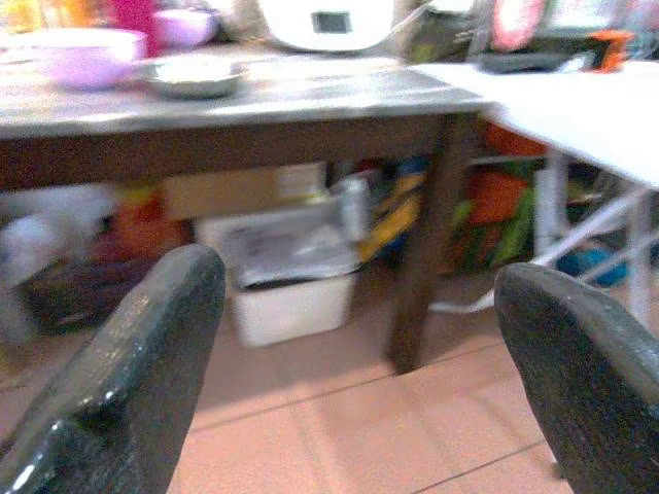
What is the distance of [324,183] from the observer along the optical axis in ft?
4.12

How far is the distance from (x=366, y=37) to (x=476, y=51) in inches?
10.76

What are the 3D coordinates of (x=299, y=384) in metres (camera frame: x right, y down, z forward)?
(-0.085, 0.340, 1.043)

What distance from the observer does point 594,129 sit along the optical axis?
1.908 ft

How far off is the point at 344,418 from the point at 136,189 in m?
0.75

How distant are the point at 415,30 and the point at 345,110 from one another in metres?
0.74

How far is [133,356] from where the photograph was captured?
2.38 inches

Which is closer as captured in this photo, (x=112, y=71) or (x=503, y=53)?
(x=112, y=71)

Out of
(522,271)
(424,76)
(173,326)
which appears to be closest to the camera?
(173,326)

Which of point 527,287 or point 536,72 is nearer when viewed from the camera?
point 527,287

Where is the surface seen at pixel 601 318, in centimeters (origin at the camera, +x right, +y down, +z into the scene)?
(4.5, 1.2, 6.9)

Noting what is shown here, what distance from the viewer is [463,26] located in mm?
998

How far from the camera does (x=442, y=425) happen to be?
3.195ft

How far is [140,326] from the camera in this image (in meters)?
0.07

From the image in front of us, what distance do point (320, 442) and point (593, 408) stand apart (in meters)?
0.95

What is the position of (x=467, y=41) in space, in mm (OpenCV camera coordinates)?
(326, -502, 999)

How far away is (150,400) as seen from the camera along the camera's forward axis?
2.49 inches

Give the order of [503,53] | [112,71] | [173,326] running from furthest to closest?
[503,53]
[112,71]
[173,326]

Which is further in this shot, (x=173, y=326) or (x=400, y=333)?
(x=400, y=333)

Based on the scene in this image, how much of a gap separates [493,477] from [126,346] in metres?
1.02

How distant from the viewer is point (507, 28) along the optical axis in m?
0.91

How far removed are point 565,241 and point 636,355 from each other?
0.85 m

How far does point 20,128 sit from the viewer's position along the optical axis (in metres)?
0.46
